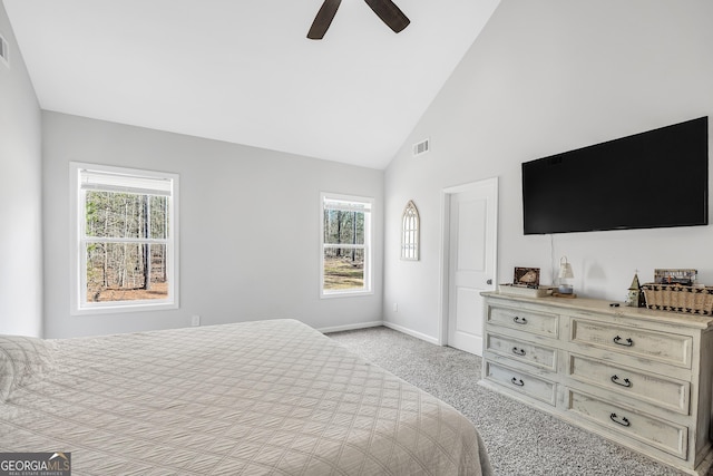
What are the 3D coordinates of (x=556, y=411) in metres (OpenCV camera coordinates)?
(1.50, 1.30, 2.38)

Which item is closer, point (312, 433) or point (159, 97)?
point (312, 433)

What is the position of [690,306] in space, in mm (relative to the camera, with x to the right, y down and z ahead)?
(2026, 413, 1928)

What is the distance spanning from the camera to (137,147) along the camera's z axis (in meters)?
3.53

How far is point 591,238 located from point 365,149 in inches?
119

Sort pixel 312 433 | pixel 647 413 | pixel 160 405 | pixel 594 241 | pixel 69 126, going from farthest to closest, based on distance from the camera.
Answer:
pixel 69 126
pixel 594 241
pixel 647 413
pixel 160 405
pixel 312 433

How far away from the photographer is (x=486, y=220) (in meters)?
3.63

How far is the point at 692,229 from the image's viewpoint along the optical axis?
6.91 feet

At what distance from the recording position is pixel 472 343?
376 cm

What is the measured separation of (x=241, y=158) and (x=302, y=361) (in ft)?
10.5

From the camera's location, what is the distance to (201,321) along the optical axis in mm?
3832

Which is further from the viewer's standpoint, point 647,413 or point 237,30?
point 237,30

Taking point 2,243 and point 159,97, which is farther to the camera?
point 159,97

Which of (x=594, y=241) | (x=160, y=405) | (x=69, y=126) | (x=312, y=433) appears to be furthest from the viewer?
(x=69, y=126)

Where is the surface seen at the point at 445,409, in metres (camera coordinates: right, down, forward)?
(0.34, 0.65, 1.21)

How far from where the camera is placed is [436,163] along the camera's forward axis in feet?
13.6

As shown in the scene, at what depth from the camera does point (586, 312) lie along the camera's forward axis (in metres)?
2.22

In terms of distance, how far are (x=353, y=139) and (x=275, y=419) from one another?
3956mm

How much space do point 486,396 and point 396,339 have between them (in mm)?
1719

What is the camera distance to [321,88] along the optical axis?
368 centimetres

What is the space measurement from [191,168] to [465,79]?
3.42 m

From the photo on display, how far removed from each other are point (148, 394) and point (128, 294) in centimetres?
291

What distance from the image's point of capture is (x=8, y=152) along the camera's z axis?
92.0 inches
